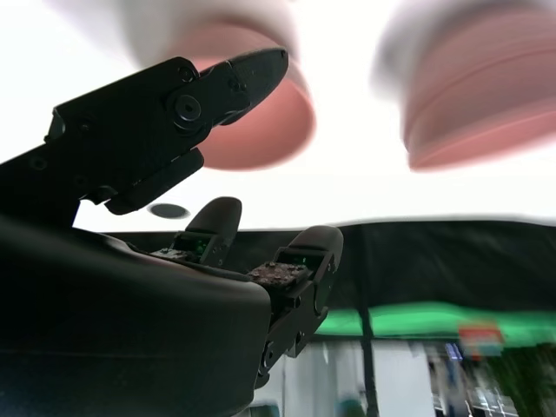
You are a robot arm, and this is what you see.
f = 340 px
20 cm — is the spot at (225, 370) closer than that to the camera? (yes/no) yes
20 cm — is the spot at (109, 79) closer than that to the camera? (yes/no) no
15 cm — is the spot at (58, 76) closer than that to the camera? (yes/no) no
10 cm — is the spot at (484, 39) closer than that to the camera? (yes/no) no
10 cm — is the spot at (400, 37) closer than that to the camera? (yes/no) no
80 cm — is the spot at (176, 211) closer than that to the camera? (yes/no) yes
